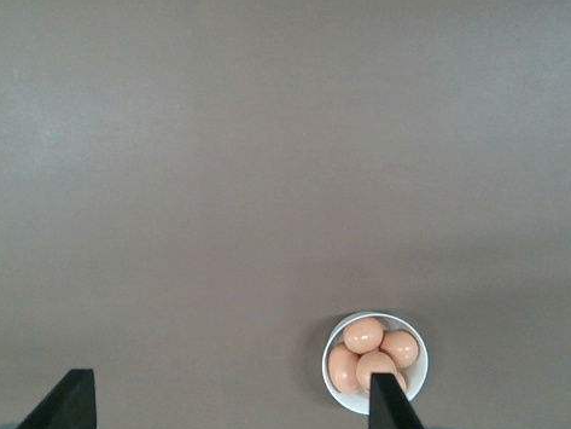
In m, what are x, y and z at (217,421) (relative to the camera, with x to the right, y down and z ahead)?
(-0.084, 0.255, 0.572)

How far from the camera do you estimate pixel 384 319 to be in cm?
54.3

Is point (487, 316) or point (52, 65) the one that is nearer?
point (52, 65)

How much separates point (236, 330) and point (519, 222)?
0.357 m

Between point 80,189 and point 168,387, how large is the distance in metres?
0.261

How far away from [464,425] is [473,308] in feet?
0.489

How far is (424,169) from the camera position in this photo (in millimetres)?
544

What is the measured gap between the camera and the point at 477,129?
1.774 ft

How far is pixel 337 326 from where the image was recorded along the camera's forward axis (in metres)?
0.554

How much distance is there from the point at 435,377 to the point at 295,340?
177 mm

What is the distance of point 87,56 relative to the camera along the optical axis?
51.6cm

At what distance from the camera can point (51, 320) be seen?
55.1cm

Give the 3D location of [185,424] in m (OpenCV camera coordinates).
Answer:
(-0.124, 0.260, 0.571)

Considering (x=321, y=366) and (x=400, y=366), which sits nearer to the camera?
(x=400, y=366)

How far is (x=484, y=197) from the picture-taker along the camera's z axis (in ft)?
1.804

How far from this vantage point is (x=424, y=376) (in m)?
0.523

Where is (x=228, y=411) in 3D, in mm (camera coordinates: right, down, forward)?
(-70, 242, 571)

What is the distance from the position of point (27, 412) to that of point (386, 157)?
536 mm

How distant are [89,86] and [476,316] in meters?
0.525

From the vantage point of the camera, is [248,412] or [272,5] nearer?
[272,5]

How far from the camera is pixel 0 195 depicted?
0.531 meters
